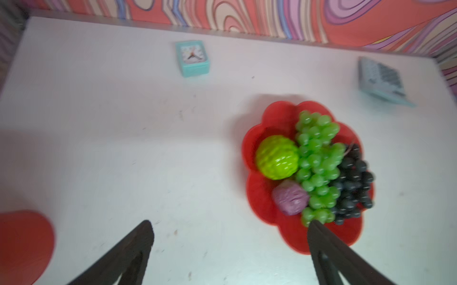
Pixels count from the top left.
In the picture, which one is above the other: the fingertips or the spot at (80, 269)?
The fingertips
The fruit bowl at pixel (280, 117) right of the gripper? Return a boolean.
True
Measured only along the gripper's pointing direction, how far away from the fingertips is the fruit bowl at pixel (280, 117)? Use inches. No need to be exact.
10 in
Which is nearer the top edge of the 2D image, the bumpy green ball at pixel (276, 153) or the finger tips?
The bumpy green ball at pixel (276, 153)
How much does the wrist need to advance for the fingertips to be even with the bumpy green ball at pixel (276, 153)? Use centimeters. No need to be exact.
17 cm
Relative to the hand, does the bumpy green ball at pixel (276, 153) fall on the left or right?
Right
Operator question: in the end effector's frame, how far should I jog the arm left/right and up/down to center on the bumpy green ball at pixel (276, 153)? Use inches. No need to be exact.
3 in to the right and 2 in down
